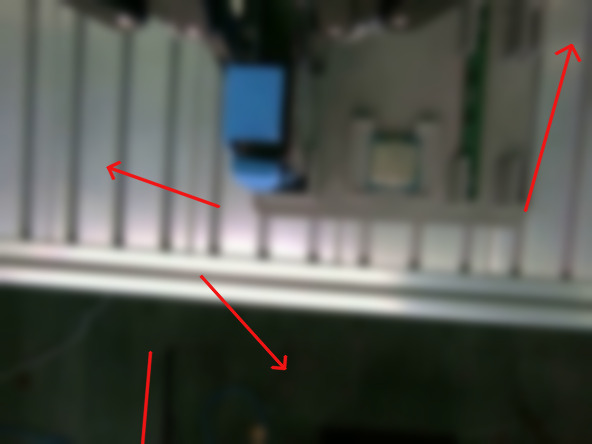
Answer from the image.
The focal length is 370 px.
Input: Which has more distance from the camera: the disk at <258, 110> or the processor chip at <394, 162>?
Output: The more distant is the processor chip.
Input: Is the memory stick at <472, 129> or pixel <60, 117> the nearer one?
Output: Should be the memory stick at <472, 129>.
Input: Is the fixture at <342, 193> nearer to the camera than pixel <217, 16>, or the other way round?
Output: Pretty sure it's pixel <217, 16>.
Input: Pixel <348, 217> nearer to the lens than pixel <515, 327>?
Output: yes
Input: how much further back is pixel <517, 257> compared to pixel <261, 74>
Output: Around 15.9 centimetres, I think.
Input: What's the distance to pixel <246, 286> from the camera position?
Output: 29.0 centimetres, roughly.
